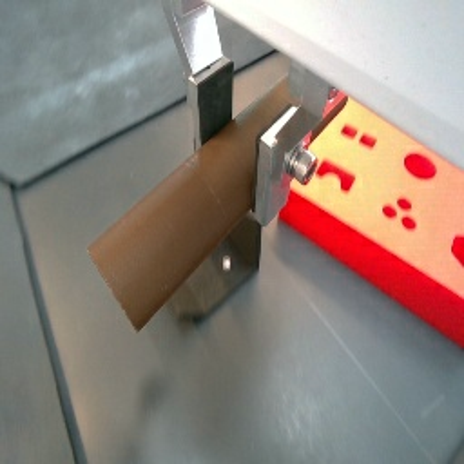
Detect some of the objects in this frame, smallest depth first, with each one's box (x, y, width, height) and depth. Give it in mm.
- metal bracket: [163, 0, 98, 319]; 118 mm
- red foam block: [281, 100, 183, 246]; 310 mm

